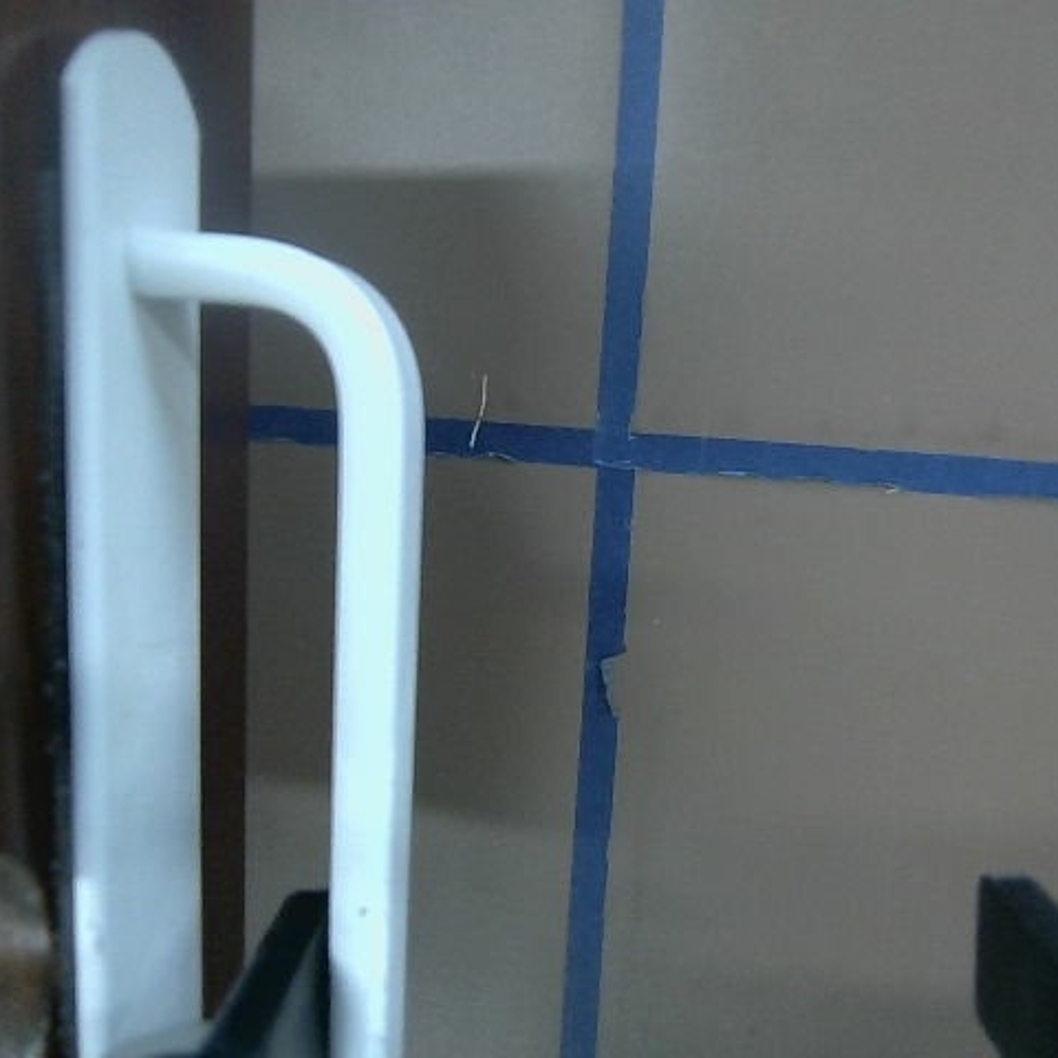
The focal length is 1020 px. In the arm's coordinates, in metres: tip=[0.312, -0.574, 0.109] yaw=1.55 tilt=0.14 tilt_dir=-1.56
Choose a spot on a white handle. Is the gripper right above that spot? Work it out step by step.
White handle: pixel (139, 263)
Spot straight below the gripper: (687, 711)
Gap right in the picture ~ -0.062 m
Gap up in the picture ~ 0.096 m
Picture right, in the arm's axes = (cos(yaw), sin(yaw)) = (cos(1.55), sin(1.55)) = (0.021, 1.000)
Picture up, in the arm's axes = (-sin(yaw), cos(yaw)) = (-1.000, 0.021)
Move = gap right * picture right + gap up * picture up = -0.062 * (0.021, 1.000) + 0.096 * (-1.000, 0.021) = (-0.097, -0.060) m
New position = tip + move = (0.312, -0.574) + (-0.097, -0.060) = (0.215, -0.634) m
Length of the move = sqrt((-0.097)**2 + (-0.060)**2) = 0.114 m
Lined up (within 0.02 m)? 0.114 >= 0.02, so no
